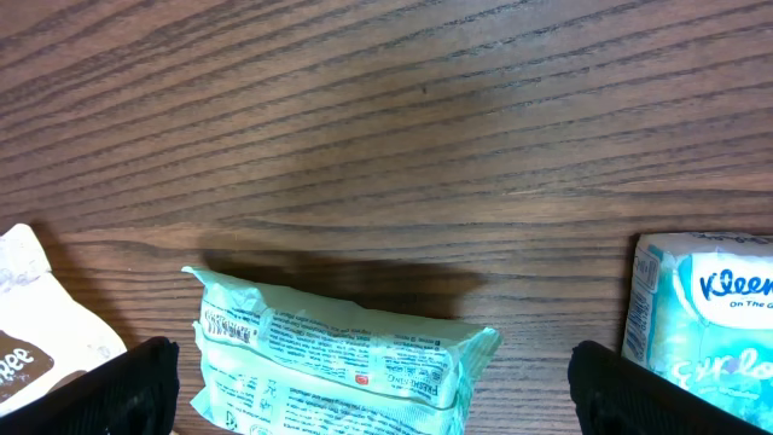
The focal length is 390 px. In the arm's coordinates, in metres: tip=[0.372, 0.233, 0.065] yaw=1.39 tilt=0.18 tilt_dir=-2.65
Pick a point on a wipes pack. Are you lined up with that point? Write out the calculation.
Wipes pack: pixel (698, 325)
Spot straight below the gripper: (403, 252)
Error right in the image ≈ 0.097 m
Error up in the image ≈ -0.009 m
Image right, in the arm's axes = (cos(yaw), sin(yaw)) = (cos(1.39), sin(1.39)) = (0.180, 0.984)
Image up, in the arm's axes = (-sin(yaw), cos(yaw)) = (-0.984, 0.180)
Move = error right × image right + error up × image up = 0.097 × (0.180, 0.984) + (-0.009) × (-0.984, 0.180) = (0.026, 0.094) m
New position = tip + move = (0.372, 0.233) + (0.026, 0.094) = (0.398, 0.327) m
Length of the move = √(0.026² + 0.094²) = 0.098 m
Lined up (within 0.02 m)? 0.098 ≥ 0.02, so no
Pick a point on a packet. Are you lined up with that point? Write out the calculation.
Packet: pixel (320, 366)
Spot straight below the gripper: (403, 252)
Error right in the image ≈ -0.030 m
Error up in the image ≈ -0.037 m
Image right, in the arm's axes = (cos(yaw), sin(yaw)) = (cos(1.39), sin(1.39)) = (0.180, 0.984)
Image up, in the arm's axes = (-sin(yaw), cos(yaw)) = (-0.984, 0.180)
Move = error right × image right + error up × image up = -0.030 × (0.180, 0.984) + (-0.037) × (-0.984, 0.180) = (0.031, -0.036) m
New position = tip + move = (0.372, 0.233) + (0.031, -0.036) = (0.403, 0.197) m
Length of the move = √(0.031² + (-0.036)²) = 0.048 m
Lined up (within 0.02 m)? 0.048 ≥ 0.02, so no
